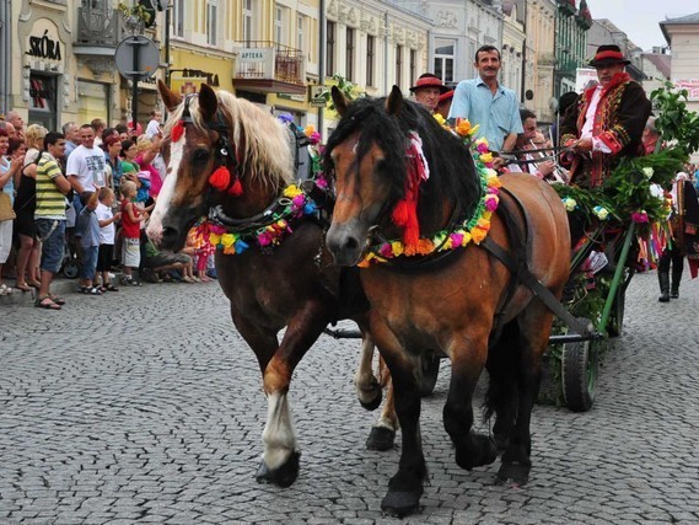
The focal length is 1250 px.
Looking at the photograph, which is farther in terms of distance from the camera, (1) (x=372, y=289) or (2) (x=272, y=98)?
(2) (x=272, y=98)

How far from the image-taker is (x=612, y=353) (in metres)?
10.6

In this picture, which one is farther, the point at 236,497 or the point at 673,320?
the point at 673,320

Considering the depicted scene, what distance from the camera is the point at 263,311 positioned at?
6.01m

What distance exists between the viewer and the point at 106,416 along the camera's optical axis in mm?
7453

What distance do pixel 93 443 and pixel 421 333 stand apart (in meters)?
2.21

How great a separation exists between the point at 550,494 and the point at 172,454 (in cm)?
195

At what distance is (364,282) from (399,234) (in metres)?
0.40

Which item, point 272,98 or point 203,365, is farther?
point 272,98

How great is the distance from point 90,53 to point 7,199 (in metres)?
14.2

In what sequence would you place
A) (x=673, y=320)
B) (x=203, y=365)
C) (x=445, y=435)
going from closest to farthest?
1. (x=445, y=435)
2. (x=203, y=365)
3. (x=673, y=320)

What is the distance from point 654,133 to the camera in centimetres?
981

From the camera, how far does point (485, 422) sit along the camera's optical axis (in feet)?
21.6

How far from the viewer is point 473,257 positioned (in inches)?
216

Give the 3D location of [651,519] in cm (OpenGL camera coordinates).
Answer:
(130, -110, -536)

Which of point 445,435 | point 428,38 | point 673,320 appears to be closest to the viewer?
point 445,435

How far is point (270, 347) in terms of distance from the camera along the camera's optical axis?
6.19 metres

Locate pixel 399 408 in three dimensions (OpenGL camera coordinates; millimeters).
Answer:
(224, -650, -5552)

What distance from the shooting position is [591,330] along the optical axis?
7.47 m

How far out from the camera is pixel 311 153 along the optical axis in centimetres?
654

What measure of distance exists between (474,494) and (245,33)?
31.8 meters

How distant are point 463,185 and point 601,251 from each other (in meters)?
3.10

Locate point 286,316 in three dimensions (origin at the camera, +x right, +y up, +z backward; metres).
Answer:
(-0.30, -0.26, -5.96)
